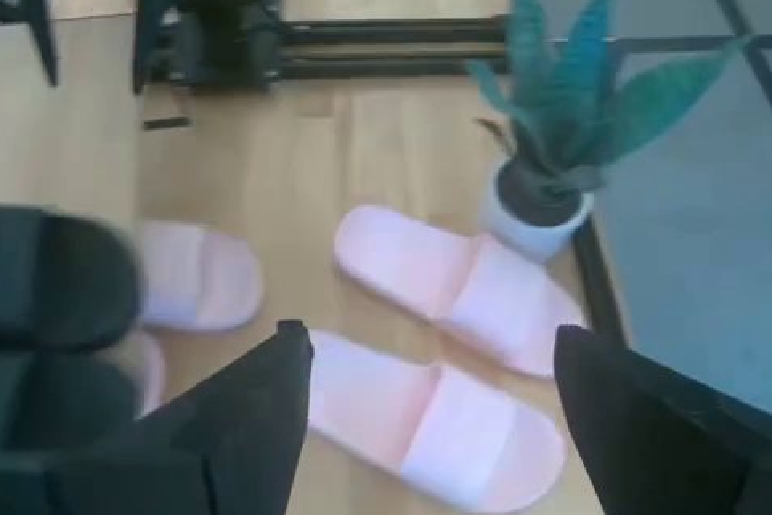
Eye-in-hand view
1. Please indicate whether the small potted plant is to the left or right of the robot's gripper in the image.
Right.
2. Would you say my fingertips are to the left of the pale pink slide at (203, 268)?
No.
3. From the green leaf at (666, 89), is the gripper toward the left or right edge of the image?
Left.
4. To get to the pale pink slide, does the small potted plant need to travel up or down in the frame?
Down.
